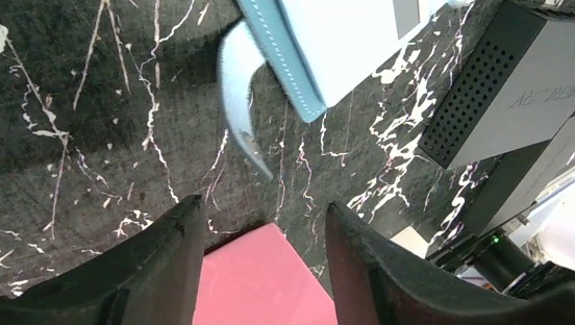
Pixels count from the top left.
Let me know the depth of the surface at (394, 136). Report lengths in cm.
It's 26.9 centimetres away.

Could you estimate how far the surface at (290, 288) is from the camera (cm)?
Close to 21.9 centimetres.

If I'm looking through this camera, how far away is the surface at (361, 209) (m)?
Depth: 0.316 metres.

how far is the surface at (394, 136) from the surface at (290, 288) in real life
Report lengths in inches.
They're about 4.3 inches apart.

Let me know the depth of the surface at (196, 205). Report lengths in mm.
I'd estimate 133 millimetres.

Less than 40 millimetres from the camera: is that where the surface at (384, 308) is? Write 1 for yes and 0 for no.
0

